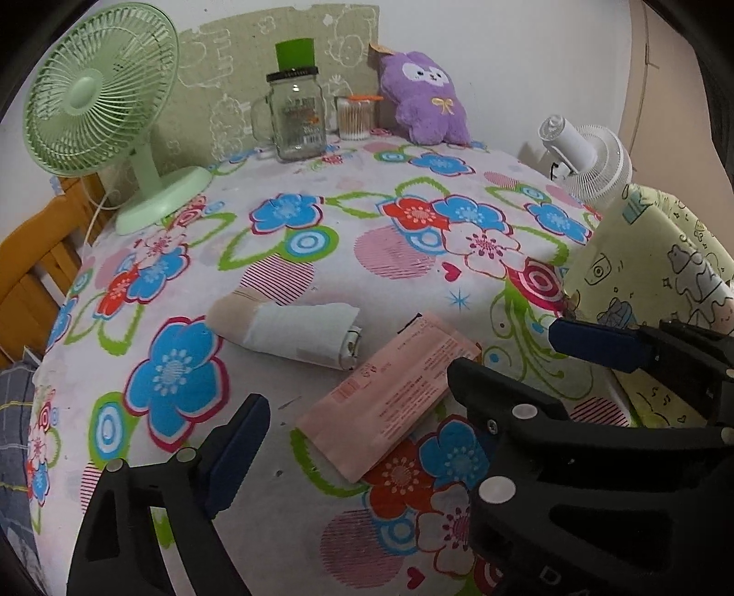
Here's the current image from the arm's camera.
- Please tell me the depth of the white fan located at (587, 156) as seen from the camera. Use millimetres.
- About 464 mm.
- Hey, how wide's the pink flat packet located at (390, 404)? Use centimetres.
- The pink flat packet located at (390, 404): about 3.8 cm.
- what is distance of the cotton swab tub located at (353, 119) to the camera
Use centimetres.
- Estimated at 38.3 cm.
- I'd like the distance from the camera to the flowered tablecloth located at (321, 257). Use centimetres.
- Approximately 20.1 cm.
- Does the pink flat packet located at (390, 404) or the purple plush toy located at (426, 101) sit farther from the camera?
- The purple plush toy is further away.
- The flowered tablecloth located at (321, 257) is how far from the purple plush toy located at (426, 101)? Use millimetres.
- It's about 363 mm.
